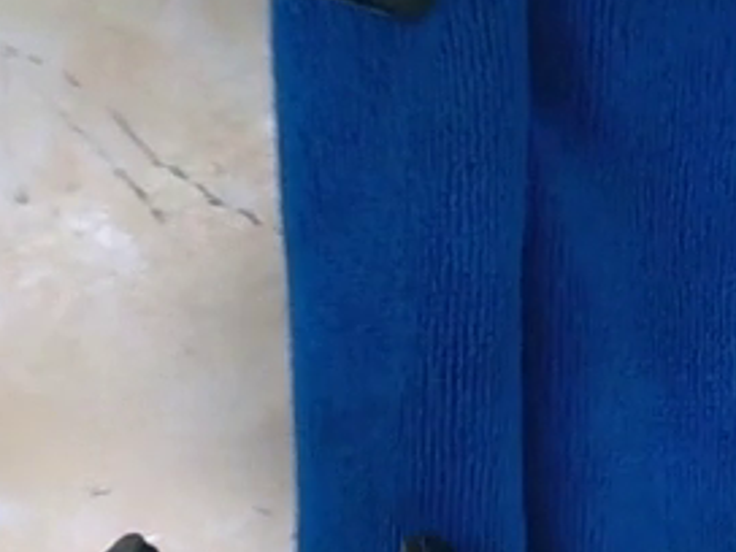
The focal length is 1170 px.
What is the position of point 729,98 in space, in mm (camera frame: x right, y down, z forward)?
(48, -23, 161)

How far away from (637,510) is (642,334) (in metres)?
0.026

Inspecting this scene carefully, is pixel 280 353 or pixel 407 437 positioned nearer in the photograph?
pixel 407 437

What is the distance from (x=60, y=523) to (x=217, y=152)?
6.6 cm

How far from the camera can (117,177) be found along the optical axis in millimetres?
179

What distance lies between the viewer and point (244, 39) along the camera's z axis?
0.175 metres

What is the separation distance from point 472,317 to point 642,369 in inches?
1.13

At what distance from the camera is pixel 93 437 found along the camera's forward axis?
0.607 ft

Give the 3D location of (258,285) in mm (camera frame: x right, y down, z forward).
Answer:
(-17, 2, 180)

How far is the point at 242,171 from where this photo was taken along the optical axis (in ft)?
0.583

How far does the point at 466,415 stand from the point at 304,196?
0.119ft

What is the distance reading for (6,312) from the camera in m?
0.183

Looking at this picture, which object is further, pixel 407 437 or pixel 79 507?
pixel 79 507

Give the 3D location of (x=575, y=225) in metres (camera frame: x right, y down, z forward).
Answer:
(0.028, -0.007, 0.164)

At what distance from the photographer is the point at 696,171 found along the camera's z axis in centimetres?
16.3

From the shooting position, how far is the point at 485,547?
0.515 ft

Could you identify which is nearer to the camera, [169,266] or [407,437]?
[407,437]

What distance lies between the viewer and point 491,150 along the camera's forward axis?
0.506ft

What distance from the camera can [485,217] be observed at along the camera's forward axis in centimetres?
15.5

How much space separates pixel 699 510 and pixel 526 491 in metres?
0.025

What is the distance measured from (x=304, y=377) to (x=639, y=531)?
0.179 feet
